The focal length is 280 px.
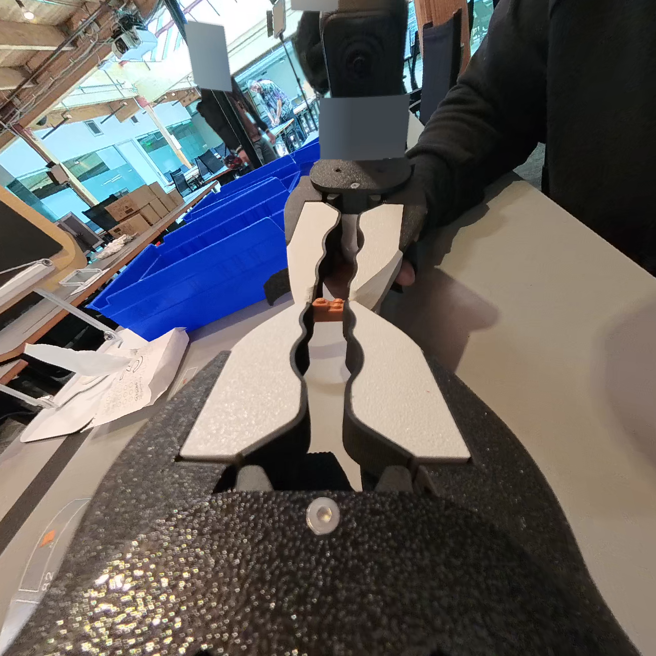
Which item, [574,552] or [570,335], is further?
[570,335]

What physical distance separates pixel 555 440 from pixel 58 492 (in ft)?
1.442

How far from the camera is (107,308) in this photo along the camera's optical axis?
369mm

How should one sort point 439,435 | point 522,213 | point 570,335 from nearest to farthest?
point 439,435, point 570,335, point 522,213

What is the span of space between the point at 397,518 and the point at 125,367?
0.429 metres

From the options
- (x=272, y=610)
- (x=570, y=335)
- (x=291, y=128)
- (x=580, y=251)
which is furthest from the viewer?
(x=291, y=128)

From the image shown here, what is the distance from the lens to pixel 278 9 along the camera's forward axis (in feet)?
9.050

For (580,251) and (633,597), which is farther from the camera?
(580,251)

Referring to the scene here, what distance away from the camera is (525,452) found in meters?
0.063

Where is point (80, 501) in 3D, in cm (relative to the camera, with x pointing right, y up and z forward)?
(-19.1, -13.4, 21.3)

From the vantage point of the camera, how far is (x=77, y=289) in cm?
157.0

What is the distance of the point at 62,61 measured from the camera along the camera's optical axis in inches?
174.13

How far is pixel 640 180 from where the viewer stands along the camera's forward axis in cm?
19.6

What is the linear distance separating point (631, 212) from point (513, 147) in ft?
0.591

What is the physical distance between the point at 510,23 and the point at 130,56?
6652 mm

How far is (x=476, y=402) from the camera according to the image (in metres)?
0.076

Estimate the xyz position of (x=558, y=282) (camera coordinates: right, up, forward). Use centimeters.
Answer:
(18.2, 3.6, 21.7)

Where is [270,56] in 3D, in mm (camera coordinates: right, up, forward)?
(-1033, 4875, 4937)

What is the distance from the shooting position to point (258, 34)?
15.278 feet

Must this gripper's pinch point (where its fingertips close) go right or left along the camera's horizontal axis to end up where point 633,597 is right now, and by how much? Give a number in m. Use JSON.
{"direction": "right", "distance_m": 0.118}

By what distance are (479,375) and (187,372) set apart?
0.320m

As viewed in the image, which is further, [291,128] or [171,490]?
[291,128]

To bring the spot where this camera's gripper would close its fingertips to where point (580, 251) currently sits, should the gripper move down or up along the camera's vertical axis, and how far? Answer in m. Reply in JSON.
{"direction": "up", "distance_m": 0.053}

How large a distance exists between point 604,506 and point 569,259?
0.188 metres

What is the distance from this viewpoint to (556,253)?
23.9cm

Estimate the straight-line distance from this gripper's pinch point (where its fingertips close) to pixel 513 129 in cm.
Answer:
35.3

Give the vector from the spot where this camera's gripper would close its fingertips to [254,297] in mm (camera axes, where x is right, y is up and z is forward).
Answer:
(-104, 33, 252)
